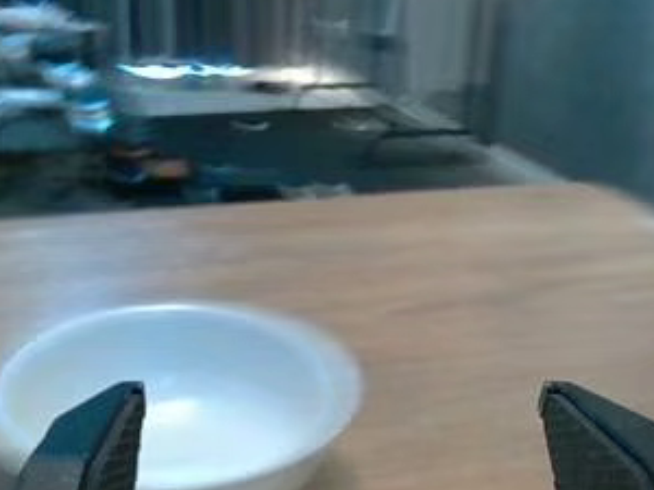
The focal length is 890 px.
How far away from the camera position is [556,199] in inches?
31.10

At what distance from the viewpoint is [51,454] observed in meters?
0.086

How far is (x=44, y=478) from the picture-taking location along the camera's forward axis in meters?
0.081

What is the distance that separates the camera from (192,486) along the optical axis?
0.287 meters

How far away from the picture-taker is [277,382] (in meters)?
0.394

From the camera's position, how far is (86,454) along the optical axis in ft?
0.278

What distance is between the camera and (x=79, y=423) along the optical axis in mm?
93
